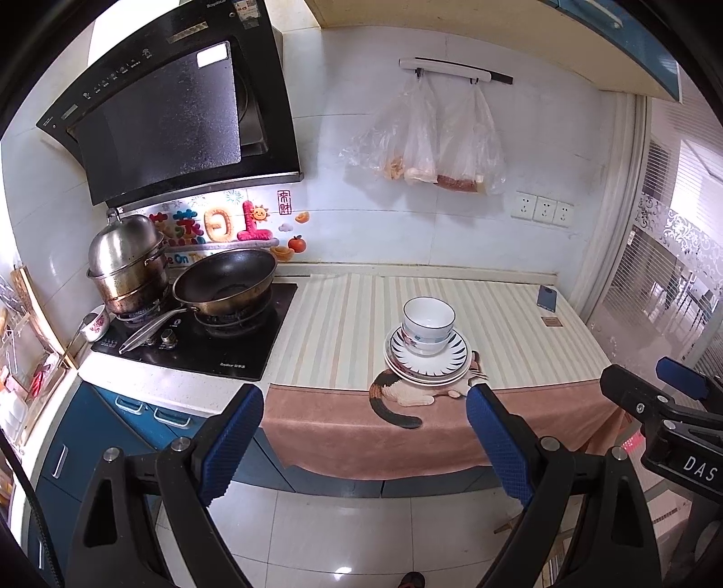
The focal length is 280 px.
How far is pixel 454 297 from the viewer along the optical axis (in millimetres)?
865

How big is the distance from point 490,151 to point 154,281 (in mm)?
1074

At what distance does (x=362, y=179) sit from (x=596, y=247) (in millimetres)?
854

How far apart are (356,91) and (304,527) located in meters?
1.583

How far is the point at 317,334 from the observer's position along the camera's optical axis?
72.2 centimetres

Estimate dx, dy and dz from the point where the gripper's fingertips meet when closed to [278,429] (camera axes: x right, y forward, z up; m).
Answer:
(-0.181, 0.394, -0.229)

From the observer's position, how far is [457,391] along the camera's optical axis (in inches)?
22.72

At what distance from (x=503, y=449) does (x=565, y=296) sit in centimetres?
115.0

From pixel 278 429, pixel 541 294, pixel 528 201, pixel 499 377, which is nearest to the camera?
pixel 278 429

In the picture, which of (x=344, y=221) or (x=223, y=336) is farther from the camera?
(x=344, y=221)

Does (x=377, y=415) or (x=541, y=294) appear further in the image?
(x=541, y=294)

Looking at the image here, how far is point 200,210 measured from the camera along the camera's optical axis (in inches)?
32.25

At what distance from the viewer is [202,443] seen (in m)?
0.071

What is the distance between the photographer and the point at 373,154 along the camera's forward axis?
658 mm

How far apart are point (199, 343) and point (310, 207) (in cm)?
53.1

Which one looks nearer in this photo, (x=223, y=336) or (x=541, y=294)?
(x=223, y=336)

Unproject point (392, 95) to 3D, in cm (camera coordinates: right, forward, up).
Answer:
(8.0, 60.9, 58.5)

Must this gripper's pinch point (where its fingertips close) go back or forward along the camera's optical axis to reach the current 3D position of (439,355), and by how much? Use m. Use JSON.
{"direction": "forward", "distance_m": 0.499}

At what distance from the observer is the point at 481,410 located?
98mm

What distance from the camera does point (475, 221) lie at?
84.0 centimetres

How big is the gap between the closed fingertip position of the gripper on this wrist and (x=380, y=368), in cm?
51.7

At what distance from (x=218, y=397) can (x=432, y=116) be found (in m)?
0.880

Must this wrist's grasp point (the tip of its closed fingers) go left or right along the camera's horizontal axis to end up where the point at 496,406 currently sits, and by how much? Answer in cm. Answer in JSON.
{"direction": "right", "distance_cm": 5.1}

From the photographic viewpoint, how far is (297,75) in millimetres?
566

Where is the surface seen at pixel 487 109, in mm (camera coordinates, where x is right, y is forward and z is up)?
(343, 568, 542)

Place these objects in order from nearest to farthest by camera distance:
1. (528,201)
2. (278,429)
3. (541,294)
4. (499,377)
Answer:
(278,429)
(499,377)
(528,201)
(541,294)

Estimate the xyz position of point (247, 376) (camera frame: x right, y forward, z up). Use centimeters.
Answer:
(-27.2, 59.1, -16.6)
